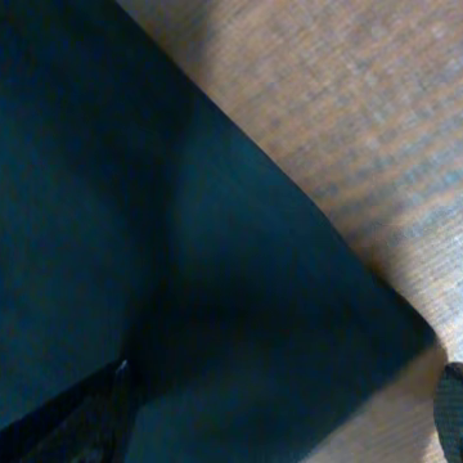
From the fingertips, how would one move along the gripper's axes to arrive at the dark fabric located at (90, 212)?
Options: right: 2 inches / up: 1 inch / forward: 1 inch | right: 2 inches / down: 1 inch / forward: 1 inch | left: 2 inches / down: 1 inch / forward: 1 inch | left: 2 inches / up: 1 inch / forward: 1 inch
Answer:
left: 2 inches / up: 1 inch / forward: 1 inch
